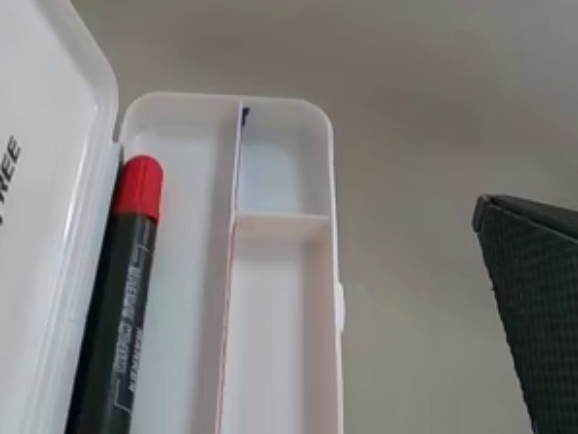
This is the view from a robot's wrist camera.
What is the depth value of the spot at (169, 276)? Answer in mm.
~282 millimetres
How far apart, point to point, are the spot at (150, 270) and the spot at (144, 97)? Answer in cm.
~7.9 centimetres
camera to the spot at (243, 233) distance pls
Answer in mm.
~296 millimetres
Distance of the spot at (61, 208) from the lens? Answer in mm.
~251 millimetres
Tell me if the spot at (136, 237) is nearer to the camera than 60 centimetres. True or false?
True
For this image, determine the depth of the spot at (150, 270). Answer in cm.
~27.3 centimetres
